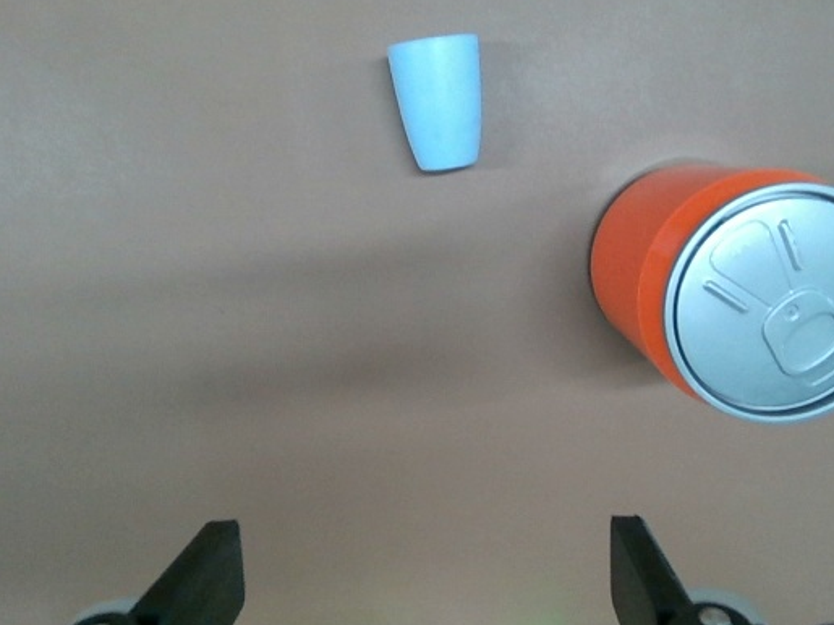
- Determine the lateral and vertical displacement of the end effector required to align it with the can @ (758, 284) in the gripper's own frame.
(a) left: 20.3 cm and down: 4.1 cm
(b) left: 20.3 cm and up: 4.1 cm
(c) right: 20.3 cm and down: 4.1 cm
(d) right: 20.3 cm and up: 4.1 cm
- d
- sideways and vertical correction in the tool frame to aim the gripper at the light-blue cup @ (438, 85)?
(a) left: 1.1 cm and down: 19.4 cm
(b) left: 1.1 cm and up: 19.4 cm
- b
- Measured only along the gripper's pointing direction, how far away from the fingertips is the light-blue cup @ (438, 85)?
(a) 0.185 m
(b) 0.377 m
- b
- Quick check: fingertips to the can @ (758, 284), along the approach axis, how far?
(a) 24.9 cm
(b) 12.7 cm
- a
